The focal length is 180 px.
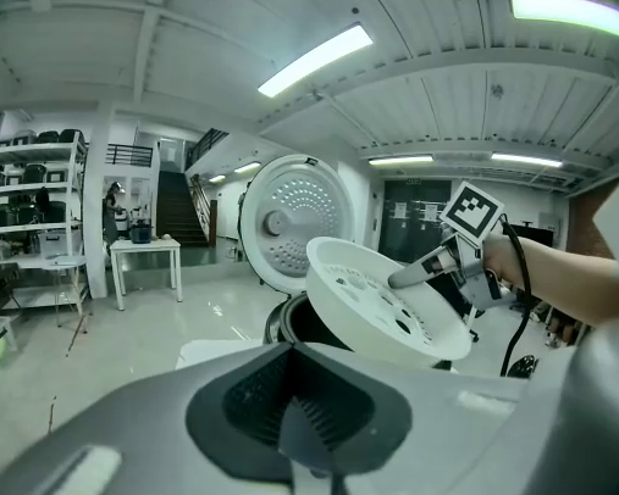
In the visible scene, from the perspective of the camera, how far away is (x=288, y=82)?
4.597 ft

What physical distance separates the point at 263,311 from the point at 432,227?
4.638m

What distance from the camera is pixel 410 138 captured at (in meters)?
2.954

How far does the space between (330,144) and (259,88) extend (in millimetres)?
2195

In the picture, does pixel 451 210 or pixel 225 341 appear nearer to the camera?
pixel 451 210

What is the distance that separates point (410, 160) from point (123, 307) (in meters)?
4.696

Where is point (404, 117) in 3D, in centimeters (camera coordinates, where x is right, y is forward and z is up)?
(147.5, 235.0, 195.8)

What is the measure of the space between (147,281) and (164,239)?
752 mm

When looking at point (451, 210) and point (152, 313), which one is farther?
point (152, 313)

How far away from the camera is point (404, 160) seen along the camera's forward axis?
294.4 centimetres

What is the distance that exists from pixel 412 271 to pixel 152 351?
6.054ft

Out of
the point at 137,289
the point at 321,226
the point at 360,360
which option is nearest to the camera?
the point at 360,360

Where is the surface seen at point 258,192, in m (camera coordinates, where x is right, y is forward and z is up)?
(-0.080, 0.277, 0.088)

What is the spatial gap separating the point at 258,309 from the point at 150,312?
4.260 ft

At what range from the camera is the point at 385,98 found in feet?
6.545

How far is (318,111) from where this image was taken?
2496 mm

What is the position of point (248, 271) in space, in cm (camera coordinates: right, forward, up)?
(-117.8, 342.5, -46.3)

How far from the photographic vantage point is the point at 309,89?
6.494 ft

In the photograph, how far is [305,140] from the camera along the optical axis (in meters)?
3.539

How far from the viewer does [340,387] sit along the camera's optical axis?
70 mm

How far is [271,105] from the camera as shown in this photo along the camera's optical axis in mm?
2355

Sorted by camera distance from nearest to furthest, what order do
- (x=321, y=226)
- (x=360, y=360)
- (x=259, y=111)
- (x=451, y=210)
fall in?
(x=360, y=360), (x=451, y=210), (x=321, y=226), (x=259, y=111)

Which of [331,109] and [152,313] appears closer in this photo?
[152,313]
